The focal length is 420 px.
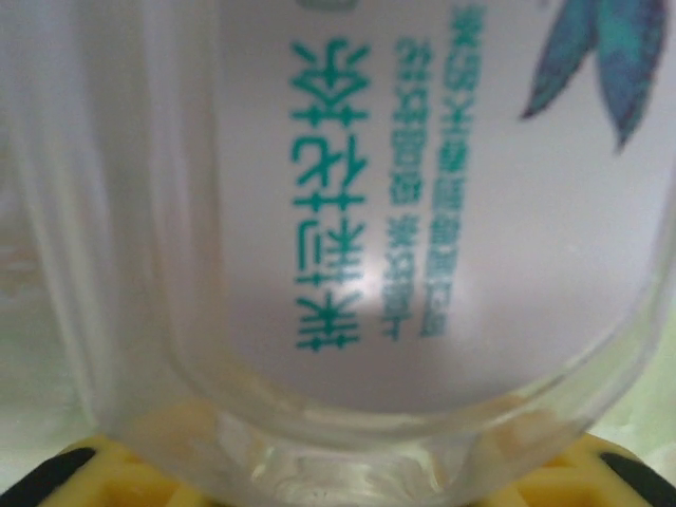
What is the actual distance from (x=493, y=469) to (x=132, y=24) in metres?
0.089

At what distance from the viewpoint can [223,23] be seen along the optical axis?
68 mm

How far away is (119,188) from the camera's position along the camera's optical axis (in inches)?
2.98

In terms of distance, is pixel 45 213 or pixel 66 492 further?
pixel 45 213

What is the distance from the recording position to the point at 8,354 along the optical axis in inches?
3.17

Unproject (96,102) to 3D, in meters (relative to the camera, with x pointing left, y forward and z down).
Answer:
(0.042, 0.071, -0.026)

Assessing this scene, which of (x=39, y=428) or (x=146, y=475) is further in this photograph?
(x=39, y=428)

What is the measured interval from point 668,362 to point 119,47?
16.2cm

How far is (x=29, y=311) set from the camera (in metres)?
0.079

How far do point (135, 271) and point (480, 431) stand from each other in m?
0.070

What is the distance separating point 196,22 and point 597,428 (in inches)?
5.96

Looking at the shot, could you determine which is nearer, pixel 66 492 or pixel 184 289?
pixel 66 492

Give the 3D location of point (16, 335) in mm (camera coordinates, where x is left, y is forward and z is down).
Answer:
(62, 80, 16)

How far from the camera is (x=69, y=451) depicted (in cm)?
6.3

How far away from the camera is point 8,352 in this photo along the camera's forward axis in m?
0.081

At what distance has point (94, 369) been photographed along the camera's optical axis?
0.086 metres

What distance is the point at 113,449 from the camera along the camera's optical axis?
0.209ft

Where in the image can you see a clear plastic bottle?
(423, 211)
